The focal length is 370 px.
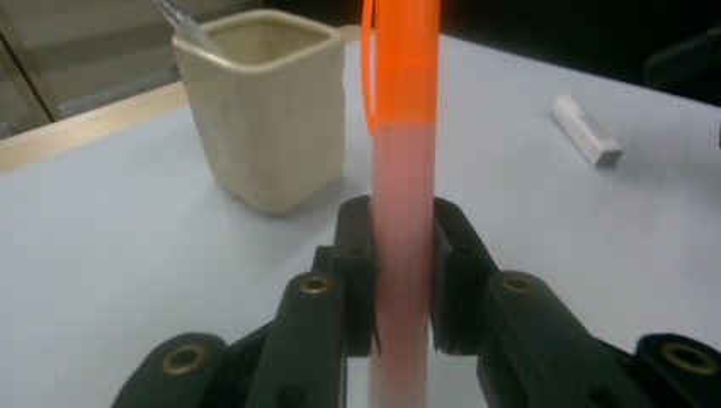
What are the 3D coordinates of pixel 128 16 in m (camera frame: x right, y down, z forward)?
(-0.824, -0.668, 1.296)

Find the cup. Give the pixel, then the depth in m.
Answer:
(264, 106), 0.194 m

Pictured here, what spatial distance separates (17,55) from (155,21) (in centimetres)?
45.3

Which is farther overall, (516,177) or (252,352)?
(516,177)

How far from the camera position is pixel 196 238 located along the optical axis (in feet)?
0.79

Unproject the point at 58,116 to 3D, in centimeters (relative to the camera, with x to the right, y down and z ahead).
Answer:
(-101.8, -29.7, 123.3)

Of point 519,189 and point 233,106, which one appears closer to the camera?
point 233,106

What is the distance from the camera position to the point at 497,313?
0.07 m

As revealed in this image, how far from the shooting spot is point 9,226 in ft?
0.80

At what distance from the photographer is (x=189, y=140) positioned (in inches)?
12.73

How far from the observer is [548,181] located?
299mm

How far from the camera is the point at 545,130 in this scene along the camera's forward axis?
0.36 meters

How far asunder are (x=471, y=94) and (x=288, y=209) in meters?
0.27

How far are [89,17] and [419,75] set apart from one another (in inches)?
61.28

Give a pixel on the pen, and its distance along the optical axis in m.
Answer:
[403,170], 0.083 m

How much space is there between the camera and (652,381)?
0.177ft

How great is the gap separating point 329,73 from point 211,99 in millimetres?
68

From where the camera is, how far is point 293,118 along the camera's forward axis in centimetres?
21.1

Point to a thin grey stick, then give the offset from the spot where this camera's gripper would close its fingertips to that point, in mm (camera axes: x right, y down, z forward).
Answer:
(187,28), offset (-105, -105, 89)

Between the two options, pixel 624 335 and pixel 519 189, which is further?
pixel 519 189
